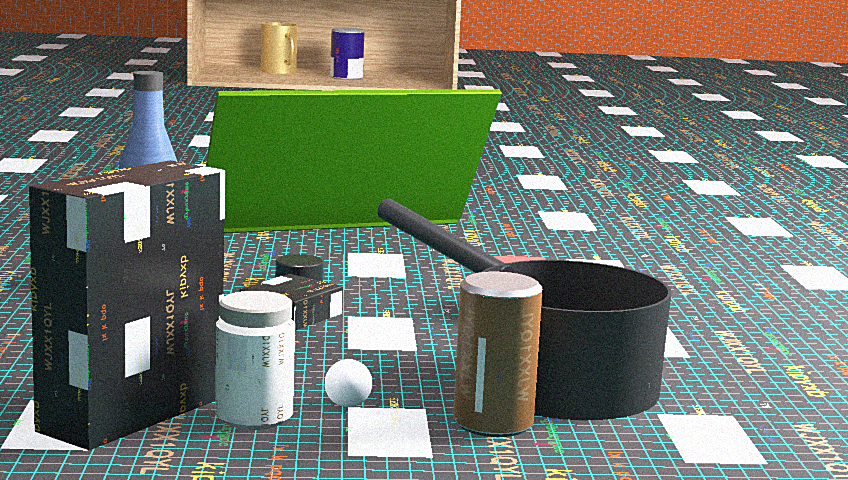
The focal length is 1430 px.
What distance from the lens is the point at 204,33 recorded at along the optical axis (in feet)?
10.822

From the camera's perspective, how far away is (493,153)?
241.0 centimetres

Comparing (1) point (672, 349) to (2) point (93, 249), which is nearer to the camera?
(2) point (93, 249)

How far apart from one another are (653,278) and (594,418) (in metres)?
0.158

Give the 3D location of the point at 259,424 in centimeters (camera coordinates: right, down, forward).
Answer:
(-13.0, 14.6, 113.4)

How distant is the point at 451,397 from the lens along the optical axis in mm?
1234

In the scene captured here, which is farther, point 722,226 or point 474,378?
point 722,226

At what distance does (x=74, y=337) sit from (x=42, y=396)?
0.218ft

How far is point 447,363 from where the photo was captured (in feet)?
4.339

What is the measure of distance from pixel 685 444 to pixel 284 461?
1.061ft

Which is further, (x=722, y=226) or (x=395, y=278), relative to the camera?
(x=722, y=226)

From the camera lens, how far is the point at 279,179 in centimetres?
173.9

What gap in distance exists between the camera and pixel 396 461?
1090 millimetres

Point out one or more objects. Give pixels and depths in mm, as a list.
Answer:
- ball (348, 383): 1179 mm
- can (497, 353): 1127 mm

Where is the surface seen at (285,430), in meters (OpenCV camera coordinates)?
(-0.111, 0.152, 1.142)

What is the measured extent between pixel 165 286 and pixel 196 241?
0.046 metres

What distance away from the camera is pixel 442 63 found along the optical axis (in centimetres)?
336.9

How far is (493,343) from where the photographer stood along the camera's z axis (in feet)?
3.693
